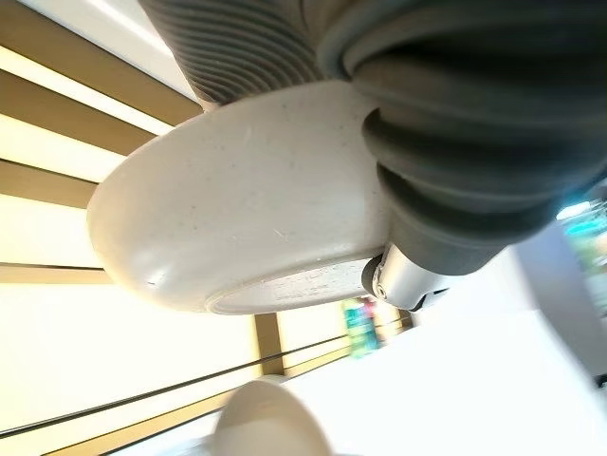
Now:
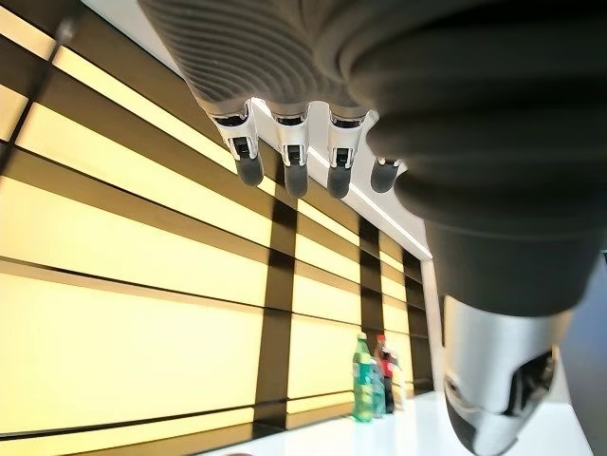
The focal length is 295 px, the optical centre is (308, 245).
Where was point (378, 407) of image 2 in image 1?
[369, 343]
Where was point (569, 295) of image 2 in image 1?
on the gripper
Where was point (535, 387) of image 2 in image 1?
on the gripper
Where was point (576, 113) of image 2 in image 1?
on the gripper
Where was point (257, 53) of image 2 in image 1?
on the gripper
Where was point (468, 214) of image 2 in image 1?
on the gripper
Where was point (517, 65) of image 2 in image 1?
on the gripper
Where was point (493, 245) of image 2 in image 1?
on the gripper
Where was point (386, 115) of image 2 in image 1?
on the gripper
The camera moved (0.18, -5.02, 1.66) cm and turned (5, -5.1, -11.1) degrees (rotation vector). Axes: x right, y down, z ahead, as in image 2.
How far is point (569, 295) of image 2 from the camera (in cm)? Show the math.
Match in image 1: it moves with the camera, so can't triangulate
Depth by eye: about 7.1 cm
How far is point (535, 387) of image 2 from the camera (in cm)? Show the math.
Match in image 1: it moves with the camera, so can't triangulate
Depth by eye: about 9.4 cm
